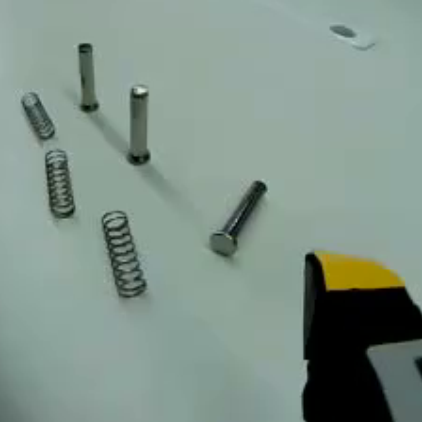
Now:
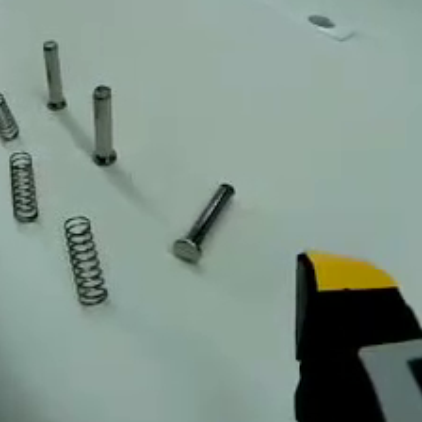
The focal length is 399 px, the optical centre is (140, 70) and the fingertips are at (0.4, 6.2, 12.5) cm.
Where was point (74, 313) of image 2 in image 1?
[110, 306]
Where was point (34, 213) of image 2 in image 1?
[71, 209]
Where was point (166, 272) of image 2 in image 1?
[202, 265]
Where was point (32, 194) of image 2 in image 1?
[69, 191]
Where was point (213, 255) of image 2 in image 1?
[248, 249]
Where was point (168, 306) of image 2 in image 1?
[204, 298]
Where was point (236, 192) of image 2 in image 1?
[267, 189]
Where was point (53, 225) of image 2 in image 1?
[90, 220]
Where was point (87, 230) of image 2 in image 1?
[124, 224]
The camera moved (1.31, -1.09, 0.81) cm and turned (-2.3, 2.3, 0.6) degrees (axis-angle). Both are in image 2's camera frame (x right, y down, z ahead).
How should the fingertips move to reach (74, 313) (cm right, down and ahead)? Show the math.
Match in image 1: (110, 306)
Lens distortion: too large to triangulate
Depth ≈ 17.8 cm
Right of the camera ≈ -3.5 cm
Down from the camera ≈ 12.7 cm
From the fingertips = (right, down, depth) − fingertips = (-3.5, 12.7, 17.8) − (0.4, 6.2, 12.5) = (-3.9, 6.5, 5.3) cm
Is that point where the fingertips would close? no
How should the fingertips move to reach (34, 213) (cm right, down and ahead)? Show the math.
Match in image 1: (71, 209)
Lens distortion: too large to triangulate
Depth ≈ 23.1 cm
Right of the camera ≈ -6.6 cm
Down from the camera ≈ 8.9 cm
From the fingertips = (right, down, depth) − fingertips = (-6.6, 8.9, 23.1) − (0.4, 6.2, 12.5) = (-7.0, 2.7, 10.6) cm
Is that point where the fingertips would close? no
